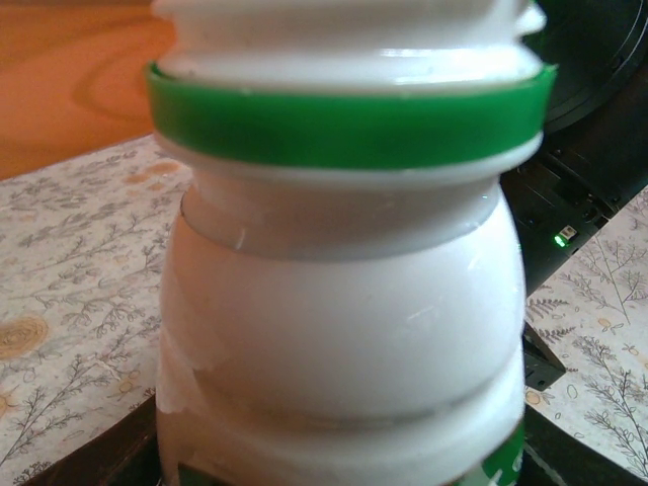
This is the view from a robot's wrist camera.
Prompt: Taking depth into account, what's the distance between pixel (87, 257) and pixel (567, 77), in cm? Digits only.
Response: 35.1

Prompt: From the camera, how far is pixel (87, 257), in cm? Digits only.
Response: 33.0

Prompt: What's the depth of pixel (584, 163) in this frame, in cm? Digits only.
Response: 13.8

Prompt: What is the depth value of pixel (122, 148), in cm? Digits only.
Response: 55.5

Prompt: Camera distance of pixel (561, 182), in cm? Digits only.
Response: 14.1

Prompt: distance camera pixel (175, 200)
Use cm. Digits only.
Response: 42.4

